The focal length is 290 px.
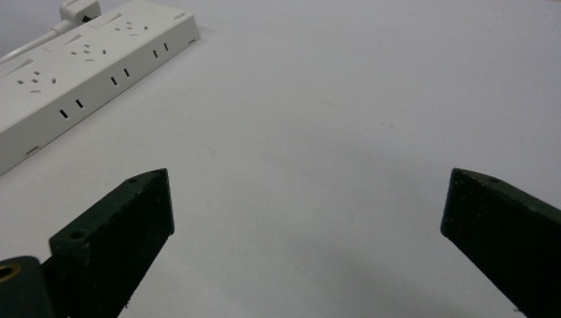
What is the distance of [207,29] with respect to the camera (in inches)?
11.42

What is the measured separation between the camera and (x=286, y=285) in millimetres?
129

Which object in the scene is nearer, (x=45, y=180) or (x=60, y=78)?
(x=45, y=180)

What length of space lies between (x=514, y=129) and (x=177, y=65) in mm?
254

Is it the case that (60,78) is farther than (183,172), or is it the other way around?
(60,78)

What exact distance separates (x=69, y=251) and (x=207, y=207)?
10.2 centimetres

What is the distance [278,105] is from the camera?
20.7 cm

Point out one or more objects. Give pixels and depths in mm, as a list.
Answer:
- strip (73,73): 211 mm

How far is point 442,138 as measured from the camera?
17.7 cm

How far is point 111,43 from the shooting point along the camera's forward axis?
9.28 inches

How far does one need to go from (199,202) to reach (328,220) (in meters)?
0.071

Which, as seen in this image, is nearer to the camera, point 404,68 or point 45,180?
point 45,180

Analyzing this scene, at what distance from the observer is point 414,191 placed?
0.154m

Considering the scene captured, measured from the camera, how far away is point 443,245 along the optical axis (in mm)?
135

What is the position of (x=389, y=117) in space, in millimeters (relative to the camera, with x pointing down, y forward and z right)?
(-28, 192, 73)

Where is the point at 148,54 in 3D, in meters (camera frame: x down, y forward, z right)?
(-0.086, 0.239, -0.109)

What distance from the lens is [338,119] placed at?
0.194 m

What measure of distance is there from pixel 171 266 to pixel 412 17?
0.964 feet
